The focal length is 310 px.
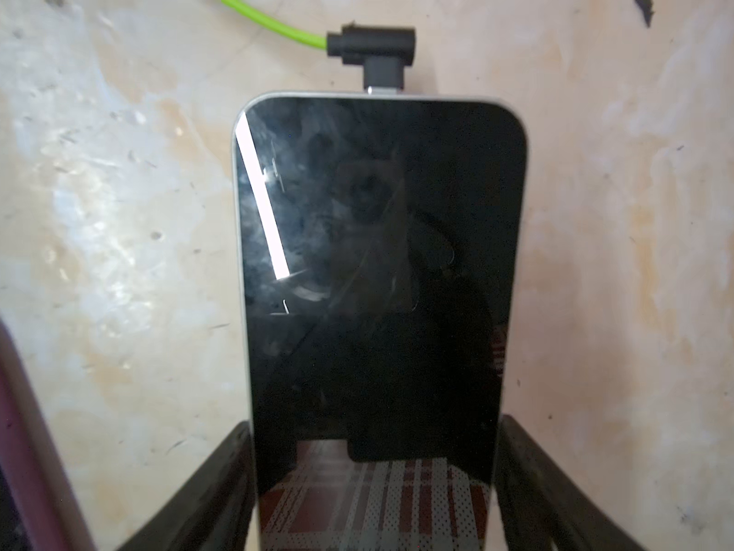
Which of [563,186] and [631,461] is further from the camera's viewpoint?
[631,461]

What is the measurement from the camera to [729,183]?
134 mm

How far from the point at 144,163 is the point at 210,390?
66 mm

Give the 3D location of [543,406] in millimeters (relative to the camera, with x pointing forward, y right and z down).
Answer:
(129, 75, 51)

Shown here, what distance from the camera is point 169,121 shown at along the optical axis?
0.285 ft

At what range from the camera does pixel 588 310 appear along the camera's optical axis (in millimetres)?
128

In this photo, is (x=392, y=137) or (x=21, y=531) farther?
(x=21, y=531)

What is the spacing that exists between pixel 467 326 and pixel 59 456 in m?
0.124

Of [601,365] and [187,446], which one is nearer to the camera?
[187,446]

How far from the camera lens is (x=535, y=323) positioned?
4.84 inches

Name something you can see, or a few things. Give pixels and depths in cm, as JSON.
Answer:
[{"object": "phones", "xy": [380, 267], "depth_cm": 7.5}]

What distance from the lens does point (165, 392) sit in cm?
9.8

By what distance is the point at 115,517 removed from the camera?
101 mm

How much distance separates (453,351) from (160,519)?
0.071 m

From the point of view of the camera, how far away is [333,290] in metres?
0.075

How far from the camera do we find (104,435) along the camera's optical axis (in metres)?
0.096

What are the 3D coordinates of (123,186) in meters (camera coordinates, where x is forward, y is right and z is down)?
(0.087, -0.068, -0.023)

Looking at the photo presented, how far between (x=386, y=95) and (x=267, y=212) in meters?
0.037
